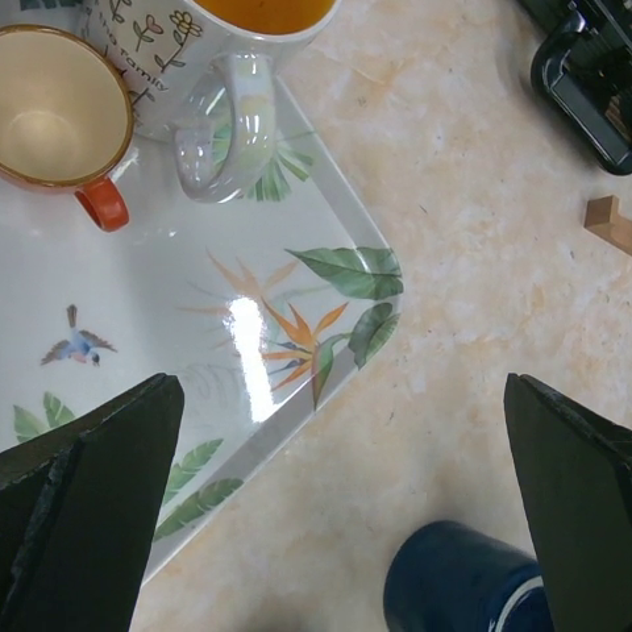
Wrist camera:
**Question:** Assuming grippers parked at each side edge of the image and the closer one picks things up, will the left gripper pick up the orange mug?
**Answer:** Yes.

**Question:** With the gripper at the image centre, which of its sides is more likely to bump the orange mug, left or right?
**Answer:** Left.

